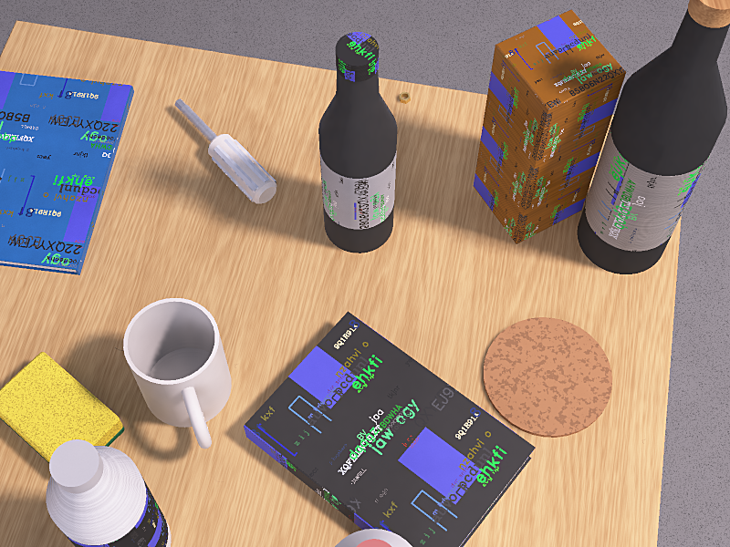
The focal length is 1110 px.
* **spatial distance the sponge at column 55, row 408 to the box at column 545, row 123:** 42.9 cm
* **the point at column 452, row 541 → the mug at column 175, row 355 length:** 26.9 cm
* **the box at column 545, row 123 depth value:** 80.0 cm
